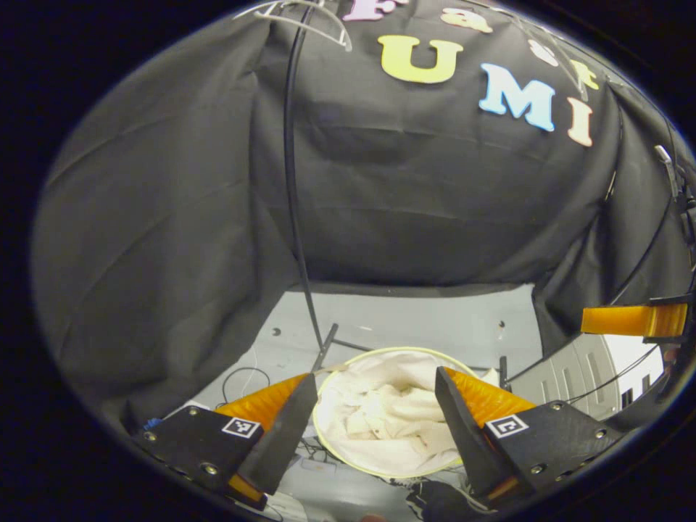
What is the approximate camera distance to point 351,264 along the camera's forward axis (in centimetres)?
119.0

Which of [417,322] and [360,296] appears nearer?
[417,322]

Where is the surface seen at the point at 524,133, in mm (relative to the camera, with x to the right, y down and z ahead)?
(693, -605, 591)

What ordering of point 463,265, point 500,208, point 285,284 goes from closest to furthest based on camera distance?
point 500,208 < point 463,265 < point 285,284

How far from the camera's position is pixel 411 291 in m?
1.31

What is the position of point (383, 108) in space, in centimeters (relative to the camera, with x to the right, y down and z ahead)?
(11.5, -65.3, 68.6)

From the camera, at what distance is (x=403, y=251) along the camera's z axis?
3.565ft

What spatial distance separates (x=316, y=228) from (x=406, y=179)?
477 mm

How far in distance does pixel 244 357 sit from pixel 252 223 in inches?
33.72

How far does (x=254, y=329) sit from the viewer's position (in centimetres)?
122.3

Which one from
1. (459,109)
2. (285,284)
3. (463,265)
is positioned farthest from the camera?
(285,284)

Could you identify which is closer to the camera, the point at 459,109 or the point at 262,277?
the point at 459,109

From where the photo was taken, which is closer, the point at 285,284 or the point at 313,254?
the point at 313,254

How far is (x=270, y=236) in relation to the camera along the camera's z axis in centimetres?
110.8

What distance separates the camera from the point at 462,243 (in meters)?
0.99

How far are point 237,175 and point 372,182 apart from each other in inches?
22.57

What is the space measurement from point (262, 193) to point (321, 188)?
284 millimetres

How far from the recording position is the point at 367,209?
97.3cm

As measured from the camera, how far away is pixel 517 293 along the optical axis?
45.58 inches

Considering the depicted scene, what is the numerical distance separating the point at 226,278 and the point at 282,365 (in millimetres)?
612

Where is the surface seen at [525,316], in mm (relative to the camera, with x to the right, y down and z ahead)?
(1023, 370, 1023)

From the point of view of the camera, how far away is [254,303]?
1195 millimetres

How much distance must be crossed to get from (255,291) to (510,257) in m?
1.37
